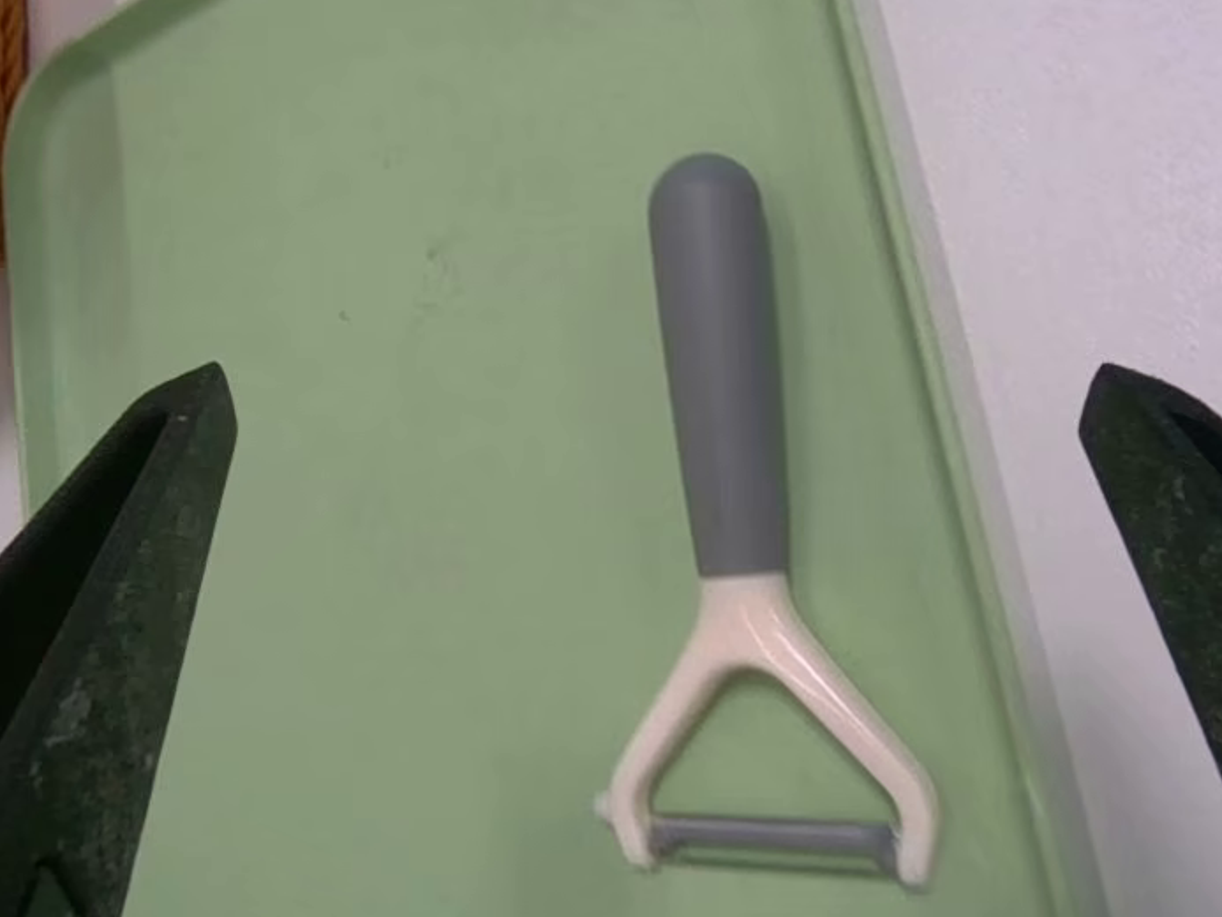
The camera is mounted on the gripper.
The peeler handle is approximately 0.8 inches in width.
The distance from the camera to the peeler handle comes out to 8.6 inches.
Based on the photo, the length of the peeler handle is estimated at 3.2 inches.
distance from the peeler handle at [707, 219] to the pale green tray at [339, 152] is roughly 4.9 inches
